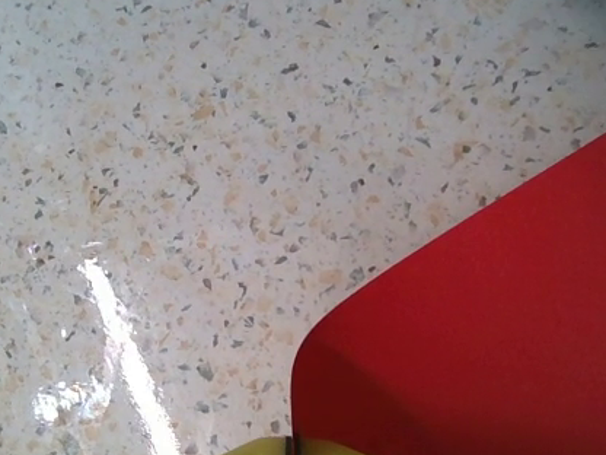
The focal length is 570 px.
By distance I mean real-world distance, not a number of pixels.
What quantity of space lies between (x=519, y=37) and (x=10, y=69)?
136 mm

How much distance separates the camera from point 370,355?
0.389 ft

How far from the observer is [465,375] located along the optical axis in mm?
112

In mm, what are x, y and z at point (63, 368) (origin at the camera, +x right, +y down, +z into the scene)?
(-59, 35, 138)

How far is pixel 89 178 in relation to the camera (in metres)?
0.149

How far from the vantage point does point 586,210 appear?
0.116m

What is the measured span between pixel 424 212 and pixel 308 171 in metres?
0.029

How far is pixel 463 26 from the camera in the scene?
140 millimetres

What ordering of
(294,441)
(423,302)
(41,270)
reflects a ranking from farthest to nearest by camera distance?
(41,270) > (423,302) > (294,441)

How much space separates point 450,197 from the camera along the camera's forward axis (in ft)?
0.429

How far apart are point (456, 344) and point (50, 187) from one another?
11.0cm

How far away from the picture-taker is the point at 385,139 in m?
0.137

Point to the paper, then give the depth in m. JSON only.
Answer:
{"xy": [577, 340], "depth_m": 0.109}

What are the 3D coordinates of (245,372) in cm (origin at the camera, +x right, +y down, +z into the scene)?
(-1.3, 3.3, 12.9)

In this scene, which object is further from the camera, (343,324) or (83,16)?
(83,16)

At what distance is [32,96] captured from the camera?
0.158m

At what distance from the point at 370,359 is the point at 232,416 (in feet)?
0.115

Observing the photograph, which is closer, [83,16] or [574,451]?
[574,451]
